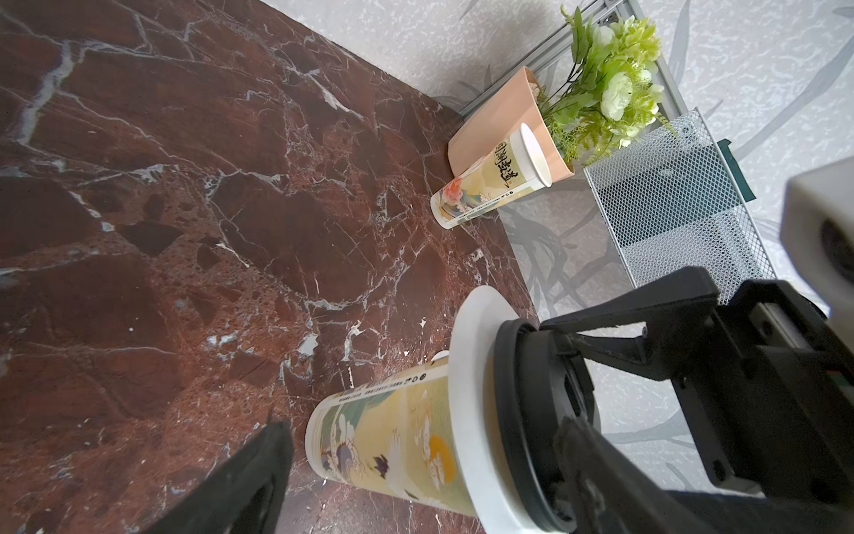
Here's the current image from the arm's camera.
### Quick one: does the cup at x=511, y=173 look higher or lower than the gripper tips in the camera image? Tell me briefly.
The cup at x=511, y=173 is higher in the camera image.

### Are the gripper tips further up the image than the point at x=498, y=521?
Yes.

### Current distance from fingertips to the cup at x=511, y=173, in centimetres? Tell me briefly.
The gap from the gripper tips to the cup at x=511, y=173 is around 37.1 cm.

